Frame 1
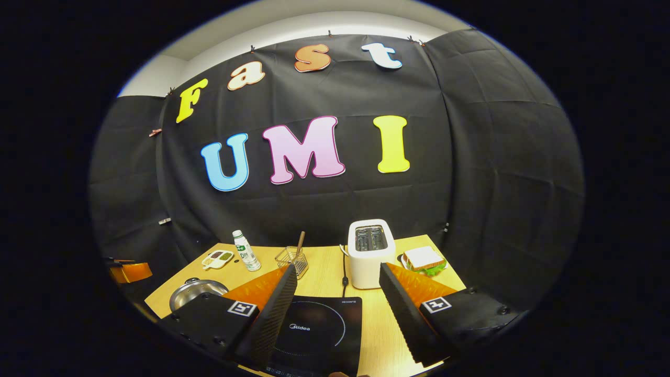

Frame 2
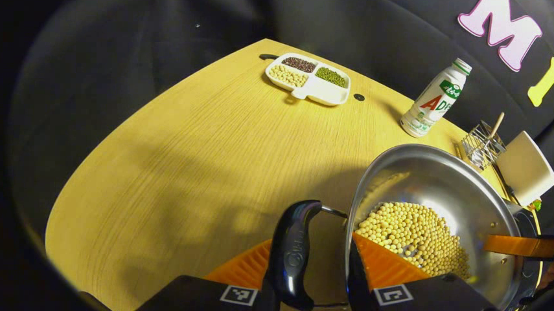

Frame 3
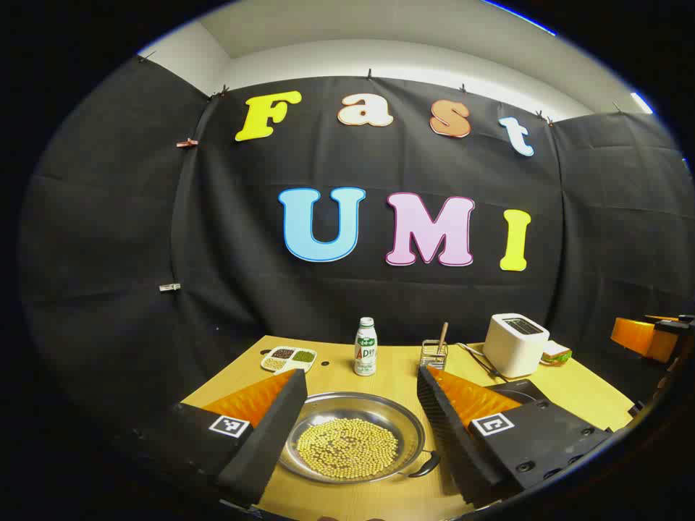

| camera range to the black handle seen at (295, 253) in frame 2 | 9.8cm. |
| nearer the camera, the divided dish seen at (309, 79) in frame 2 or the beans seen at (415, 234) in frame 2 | The beans. |
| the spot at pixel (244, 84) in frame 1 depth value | 65.9cm. |
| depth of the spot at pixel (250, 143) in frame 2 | 24.3cm. |
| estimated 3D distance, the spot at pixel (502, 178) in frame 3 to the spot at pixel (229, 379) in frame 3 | 137.6cm. |
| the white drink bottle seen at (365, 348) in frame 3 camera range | 59.5cm. |
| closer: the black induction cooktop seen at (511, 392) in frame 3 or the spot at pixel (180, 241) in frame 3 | The black induction cooktop seen at (511, 392) in frame 3. |
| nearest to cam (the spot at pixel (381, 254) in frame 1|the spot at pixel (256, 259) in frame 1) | The spot at pixel (381, 254) in frame 1. |
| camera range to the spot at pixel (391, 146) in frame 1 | 78.0cm. |
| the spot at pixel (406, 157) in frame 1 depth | 79.1cm. |
